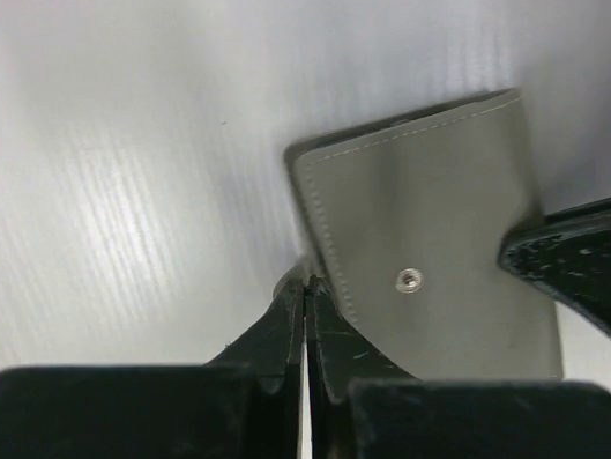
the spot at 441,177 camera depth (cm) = 15.3
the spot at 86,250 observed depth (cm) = 17.3
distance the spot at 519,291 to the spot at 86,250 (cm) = 16.3
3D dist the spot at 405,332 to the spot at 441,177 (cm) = 5.6
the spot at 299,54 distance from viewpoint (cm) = 15.1
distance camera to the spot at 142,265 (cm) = 17.4
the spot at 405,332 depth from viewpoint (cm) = 16.3
